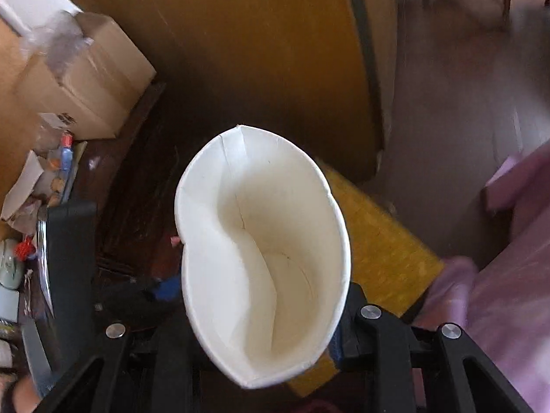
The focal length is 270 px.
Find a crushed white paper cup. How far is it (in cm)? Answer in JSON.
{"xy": [266, 259], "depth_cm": 11.2}
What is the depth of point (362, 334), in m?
0.07
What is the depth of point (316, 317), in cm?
7.8
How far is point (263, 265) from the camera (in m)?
0.11
